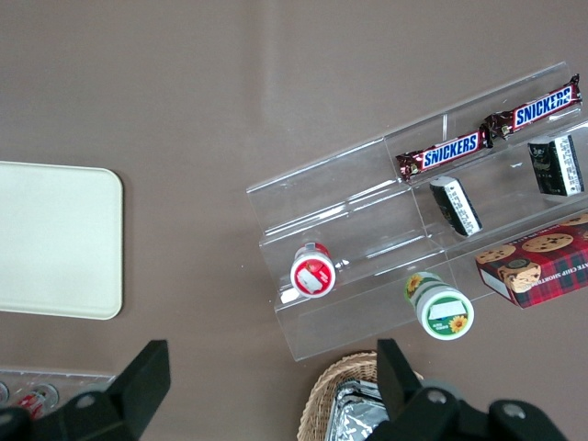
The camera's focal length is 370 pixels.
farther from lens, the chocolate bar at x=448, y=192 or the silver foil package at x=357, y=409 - The silver foil package
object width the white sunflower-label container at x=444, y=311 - 48 mm
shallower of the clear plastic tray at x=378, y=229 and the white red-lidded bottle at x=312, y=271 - The white red-lidded bottle
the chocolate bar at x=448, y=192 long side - 78 mm
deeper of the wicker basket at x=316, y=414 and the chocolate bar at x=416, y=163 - The wicker basket
